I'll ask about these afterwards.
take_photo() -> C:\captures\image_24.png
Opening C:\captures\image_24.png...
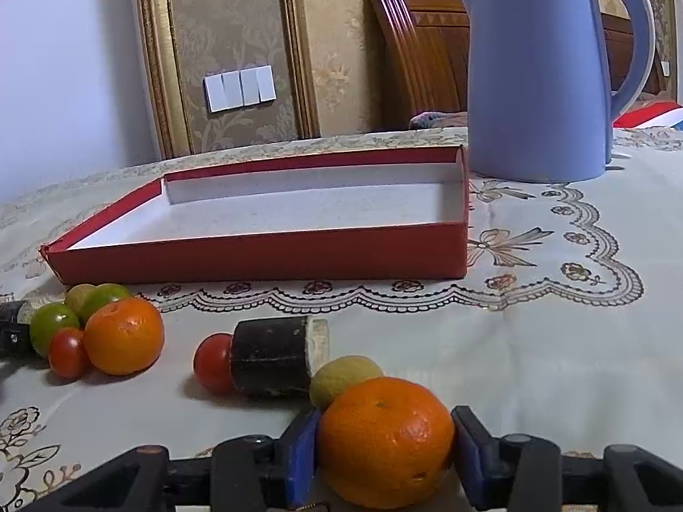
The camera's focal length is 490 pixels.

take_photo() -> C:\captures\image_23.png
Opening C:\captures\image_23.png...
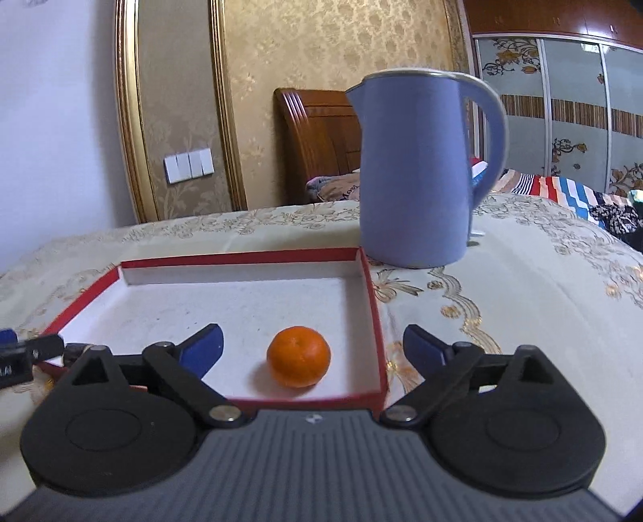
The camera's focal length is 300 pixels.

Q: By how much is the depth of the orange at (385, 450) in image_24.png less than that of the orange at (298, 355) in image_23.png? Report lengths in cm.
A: 7.2 centimeters
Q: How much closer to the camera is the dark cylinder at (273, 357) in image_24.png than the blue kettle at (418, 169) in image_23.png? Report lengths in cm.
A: 12.6 centimeters
